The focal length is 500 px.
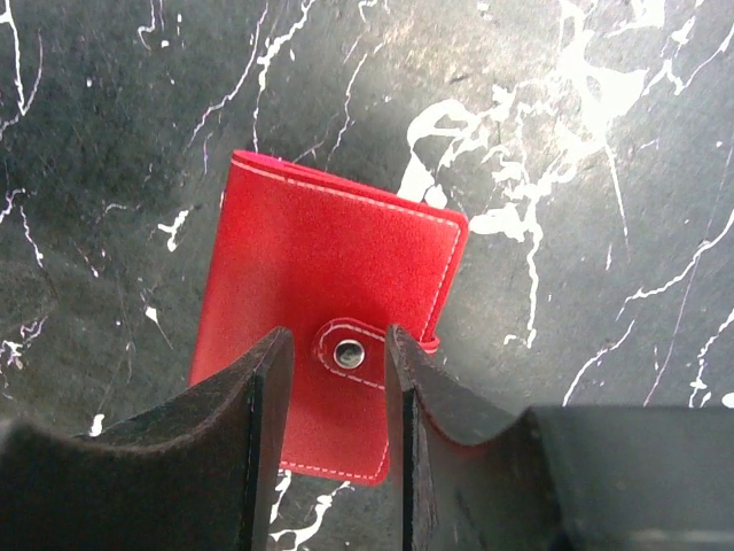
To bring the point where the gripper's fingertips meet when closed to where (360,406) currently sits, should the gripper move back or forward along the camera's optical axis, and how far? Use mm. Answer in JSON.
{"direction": "forward", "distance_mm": 20}

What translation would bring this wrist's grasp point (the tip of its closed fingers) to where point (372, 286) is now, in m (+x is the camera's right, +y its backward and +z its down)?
(0.011, -0.006, -0.016)

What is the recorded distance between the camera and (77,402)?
0.652ft

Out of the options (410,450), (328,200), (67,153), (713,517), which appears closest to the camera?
(713,517)

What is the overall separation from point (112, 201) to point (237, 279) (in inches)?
2.28

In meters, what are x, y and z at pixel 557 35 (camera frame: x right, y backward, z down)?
(0.058, -0.152, -0.073)

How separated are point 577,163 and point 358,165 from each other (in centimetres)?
7.2

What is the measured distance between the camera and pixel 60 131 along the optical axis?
16.8 centimetres

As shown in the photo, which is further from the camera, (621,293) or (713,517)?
(621,293)

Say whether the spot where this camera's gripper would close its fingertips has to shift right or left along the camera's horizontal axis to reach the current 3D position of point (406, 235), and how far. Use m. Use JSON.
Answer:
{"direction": "right", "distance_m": 0.021}

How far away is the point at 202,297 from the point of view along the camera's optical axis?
18.3 cm

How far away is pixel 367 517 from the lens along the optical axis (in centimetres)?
20.8

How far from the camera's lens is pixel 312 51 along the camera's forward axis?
0.157m

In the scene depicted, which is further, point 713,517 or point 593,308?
point 593,308

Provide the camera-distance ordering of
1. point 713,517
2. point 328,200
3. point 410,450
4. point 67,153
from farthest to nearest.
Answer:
1. point 67,153
2. point 328,200
3. point 410,450
4. point 713,517

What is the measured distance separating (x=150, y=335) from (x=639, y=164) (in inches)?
7.21

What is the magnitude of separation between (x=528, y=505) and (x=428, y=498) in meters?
0.034

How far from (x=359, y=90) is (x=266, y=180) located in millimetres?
43

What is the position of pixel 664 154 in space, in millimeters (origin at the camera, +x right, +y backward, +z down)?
(96, -161, -39)

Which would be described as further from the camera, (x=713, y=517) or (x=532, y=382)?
(x=532, y=382)

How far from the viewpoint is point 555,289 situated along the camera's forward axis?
0.175 m

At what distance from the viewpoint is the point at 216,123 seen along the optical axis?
6.48 inches

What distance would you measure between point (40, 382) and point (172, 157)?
4.32 inches

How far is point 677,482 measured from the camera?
1.21 inches

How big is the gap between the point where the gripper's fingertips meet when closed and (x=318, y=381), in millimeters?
25

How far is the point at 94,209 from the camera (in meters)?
0.175

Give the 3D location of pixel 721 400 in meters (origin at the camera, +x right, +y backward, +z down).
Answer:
(0.132, -0.184, 0.046)
